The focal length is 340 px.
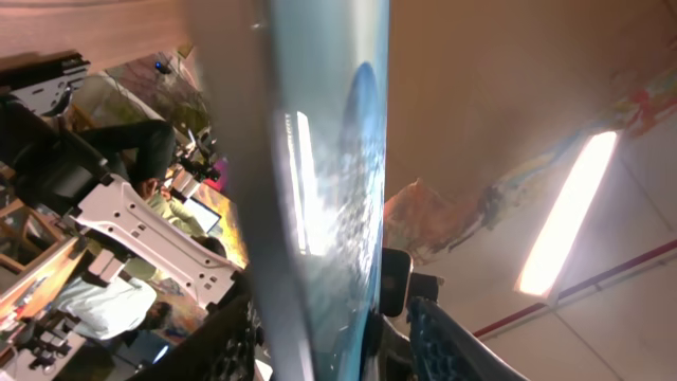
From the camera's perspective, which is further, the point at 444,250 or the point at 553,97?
the point at 444,250

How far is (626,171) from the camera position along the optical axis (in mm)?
2027

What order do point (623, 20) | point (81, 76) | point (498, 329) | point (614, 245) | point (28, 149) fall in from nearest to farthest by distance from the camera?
1. point (28, 149)
2. point (81, 76)
3. point (623, 20)
4. point (614, 245)
5. point (498, 329)

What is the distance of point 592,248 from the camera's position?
2045 mm

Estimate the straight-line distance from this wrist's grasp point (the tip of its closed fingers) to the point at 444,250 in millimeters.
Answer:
2842

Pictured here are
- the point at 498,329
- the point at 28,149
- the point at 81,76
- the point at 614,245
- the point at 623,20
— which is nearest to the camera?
the point at 28,149

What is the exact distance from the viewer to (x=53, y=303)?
1.550 m

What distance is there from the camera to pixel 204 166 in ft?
6.863

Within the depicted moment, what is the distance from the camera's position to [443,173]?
883 millimetres

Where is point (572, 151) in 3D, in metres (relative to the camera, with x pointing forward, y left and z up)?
(2.200, -1.514, 0.257)

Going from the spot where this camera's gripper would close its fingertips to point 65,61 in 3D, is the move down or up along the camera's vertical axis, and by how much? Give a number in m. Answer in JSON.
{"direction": "up", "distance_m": 0.209}

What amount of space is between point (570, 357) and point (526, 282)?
88.6cm

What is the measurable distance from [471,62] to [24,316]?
5.902 feet

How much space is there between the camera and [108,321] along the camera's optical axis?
1.791m

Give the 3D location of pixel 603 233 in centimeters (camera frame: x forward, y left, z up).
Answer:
(202.9, -158.2, -25.1)

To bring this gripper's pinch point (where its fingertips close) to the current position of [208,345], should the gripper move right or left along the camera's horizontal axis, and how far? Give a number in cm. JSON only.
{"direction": "left", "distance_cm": 2.4}

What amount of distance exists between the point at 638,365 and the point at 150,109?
3170mm

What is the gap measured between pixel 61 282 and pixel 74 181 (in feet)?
4.892

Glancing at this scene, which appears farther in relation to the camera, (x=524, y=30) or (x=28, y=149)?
(x=524, y=30)

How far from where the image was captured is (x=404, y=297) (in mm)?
212

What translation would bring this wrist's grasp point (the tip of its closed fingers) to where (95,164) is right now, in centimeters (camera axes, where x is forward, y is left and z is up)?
(30.2, 28.4, 6.5)

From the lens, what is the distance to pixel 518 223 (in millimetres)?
2487

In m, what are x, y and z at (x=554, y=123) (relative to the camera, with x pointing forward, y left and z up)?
(0.793, -0.503, 0.159)

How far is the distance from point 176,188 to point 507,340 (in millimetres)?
2469

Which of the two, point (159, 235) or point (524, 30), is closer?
point (159, 235)

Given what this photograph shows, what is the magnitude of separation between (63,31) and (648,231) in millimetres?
2662

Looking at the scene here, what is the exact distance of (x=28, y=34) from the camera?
379mm
